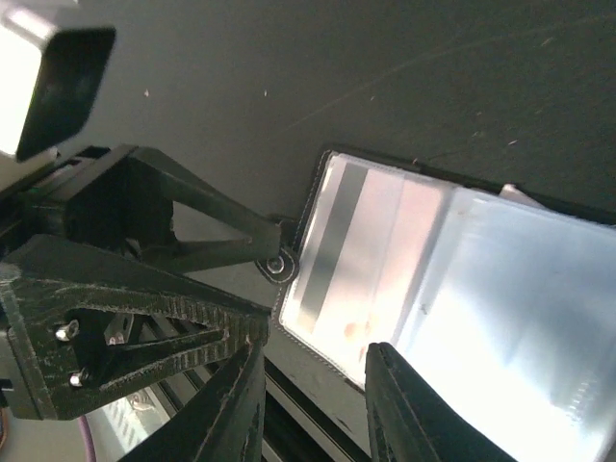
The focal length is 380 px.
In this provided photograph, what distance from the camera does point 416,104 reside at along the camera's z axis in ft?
0.538

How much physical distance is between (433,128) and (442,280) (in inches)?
2.52

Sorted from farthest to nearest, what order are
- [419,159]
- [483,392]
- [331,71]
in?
[331,71]
[419,159]
[483,392]

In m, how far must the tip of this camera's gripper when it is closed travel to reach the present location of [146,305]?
0.058

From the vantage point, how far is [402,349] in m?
0.153

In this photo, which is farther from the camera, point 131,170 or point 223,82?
point 223,82

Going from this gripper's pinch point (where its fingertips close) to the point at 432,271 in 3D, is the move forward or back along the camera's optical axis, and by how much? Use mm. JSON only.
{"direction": "forward", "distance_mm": 52}

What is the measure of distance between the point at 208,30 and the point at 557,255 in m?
0.265

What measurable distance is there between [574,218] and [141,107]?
1.090 feet

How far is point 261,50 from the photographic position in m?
0.233

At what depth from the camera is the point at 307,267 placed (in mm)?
189

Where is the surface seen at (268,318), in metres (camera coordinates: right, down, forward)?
(-0.013, 0.031, 0.136)

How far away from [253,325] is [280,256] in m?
0.067

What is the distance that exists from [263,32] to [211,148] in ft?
0.269

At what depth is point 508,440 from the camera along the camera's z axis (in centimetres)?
12.5

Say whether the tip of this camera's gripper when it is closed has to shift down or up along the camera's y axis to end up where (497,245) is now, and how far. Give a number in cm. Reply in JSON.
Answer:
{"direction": "up", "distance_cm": 2.8}

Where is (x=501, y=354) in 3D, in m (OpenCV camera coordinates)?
(0.068, 0.042, 0.128)

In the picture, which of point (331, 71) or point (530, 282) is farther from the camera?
point (331, 71)

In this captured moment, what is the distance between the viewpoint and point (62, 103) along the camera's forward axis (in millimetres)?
123

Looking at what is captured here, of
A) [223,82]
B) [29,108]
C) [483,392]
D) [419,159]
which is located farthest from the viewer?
[223,82]

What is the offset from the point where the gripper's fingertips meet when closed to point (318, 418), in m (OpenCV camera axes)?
(0.004, 0.061, 0.094)

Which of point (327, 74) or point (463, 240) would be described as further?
point (327, 74)

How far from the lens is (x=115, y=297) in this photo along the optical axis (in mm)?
113

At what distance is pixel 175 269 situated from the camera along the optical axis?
0.188 meters

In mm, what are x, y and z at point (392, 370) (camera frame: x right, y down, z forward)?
(17, 27, 74)

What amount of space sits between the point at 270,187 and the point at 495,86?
0.407 feet

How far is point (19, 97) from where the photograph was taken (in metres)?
0.106
